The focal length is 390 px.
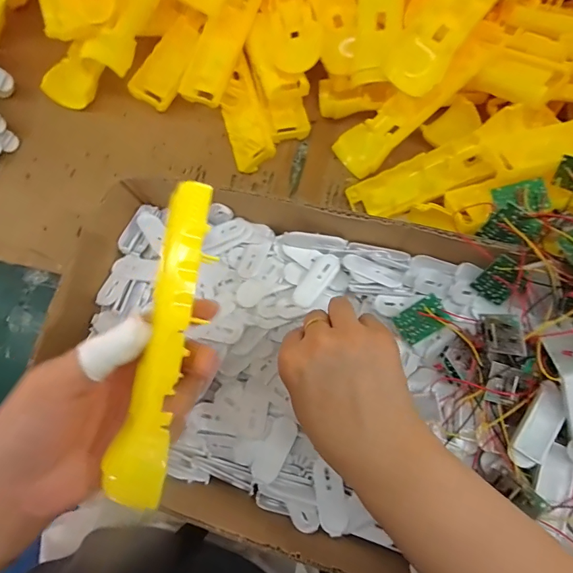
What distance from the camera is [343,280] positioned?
0.319 metres

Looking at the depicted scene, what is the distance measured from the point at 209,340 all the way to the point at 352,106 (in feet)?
0.887

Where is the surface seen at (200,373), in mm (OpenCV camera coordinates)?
(-48, 49, 219)

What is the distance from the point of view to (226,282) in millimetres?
328

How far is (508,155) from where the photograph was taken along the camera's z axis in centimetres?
30.7

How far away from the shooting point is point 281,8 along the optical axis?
38.9cm

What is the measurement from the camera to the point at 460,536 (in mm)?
196

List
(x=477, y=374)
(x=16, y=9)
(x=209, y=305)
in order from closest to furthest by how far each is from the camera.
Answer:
(x=209, y=305) < (x=477, y=374) < (x=16, y=9)

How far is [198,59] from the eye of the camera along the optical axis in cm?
39.2

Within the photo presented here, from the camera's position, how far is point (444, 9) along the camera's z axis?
1.075ft

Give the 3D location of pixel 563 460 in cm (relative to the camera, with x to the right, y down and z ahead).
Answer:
(18.0, 11.3, 25.4)

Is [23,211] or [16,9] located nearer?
[23,211]

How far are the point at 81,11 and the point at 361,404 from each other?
475mm

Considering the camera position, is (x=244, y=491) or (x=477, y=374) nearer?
(x=477, y=374)

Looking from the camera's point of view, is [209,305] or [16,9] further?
[16,9]

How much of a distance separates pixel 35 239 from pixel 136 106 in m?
0.174

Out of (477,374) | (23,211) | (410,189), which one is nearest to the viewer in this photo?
(477,374)

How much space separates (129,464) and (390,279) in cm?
21.7

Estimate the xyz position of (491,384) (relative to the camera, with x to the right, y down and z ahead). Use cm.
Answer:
(13.8, 6.7, 26.4)

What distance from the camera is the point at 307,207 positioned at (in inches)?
11.57

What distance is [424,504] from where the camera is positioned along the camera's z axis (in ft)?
0.673

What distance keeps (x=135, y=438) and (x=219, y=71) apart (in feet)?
1.144

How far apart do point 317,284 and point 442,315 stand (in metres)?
0.096
